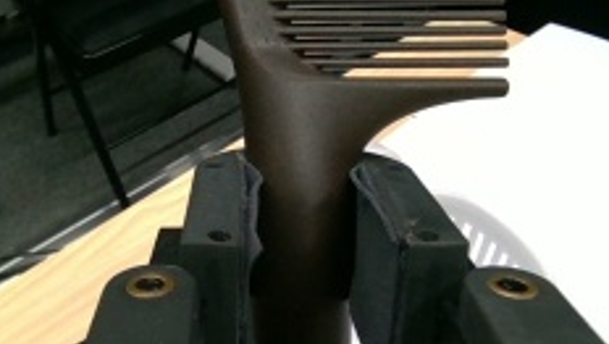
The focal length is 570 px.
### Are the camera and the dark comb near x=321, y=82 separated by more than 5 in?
No.

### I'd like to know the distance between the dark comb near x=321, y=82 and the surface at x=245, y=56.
14 mm.

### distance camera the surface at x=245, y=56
100 mm.

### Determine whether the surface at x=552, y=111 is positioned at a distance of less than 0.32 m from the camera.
No.

